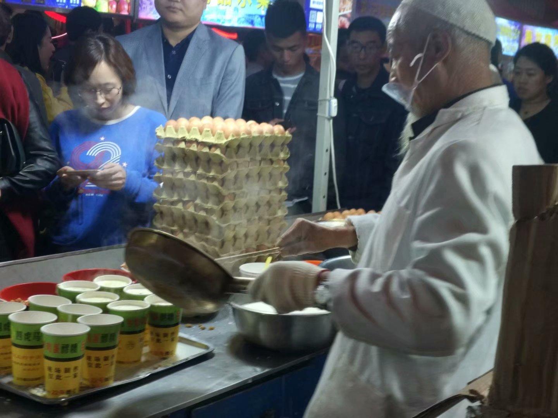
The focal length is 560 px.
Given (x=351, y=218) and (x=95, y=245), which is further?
(x=95, y=245)

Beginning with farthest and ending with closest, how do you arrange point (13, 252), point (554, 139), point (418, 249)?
point (554, 139) > point (13, 252) > point (418, 249)

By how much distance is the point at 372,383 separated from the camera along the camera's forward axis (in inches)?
50.0

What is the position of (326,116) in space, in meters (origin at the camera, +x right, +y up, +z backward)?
(0.26, 0.51, -3.07)

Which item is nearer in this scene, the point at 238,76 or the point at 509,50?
the point at 238,76

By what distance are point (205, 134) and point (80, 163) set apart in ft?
1.57

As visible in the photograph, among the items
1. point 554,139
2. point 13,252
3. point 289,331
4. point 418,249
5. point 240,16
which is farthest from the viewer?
point 554,139

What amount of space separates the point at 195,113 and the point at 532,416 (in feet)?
6.65

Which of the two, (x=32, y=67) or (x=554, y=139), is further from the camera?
(x=554, y=139)

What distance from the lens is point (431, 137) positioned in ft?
4.04

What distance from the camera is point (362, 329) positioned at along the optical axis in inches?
42.2

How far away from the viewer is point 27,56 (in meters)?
1.92

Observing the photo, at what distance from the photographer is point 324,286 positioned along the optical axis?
3.62 feet

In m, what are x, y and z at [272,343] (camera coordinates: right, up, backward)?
(-0.02, -0.41, -1.71)

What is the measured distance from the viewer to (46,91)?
1.99 m

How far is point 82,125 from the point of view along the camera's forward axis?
6.88 ft

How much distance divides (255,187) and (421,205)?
1.23 m

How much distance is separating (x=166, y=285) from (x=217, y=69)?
4.86 ft

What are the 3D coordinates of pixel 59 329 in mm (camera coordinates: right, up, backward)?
(-506, -278, -1301)

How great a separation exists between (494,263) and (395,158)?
2412 millimetres

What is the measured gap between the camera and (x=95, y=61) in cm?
209

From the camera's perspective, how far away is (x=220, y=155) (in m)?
2.08

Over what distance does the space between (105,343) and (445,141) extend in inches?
35.6
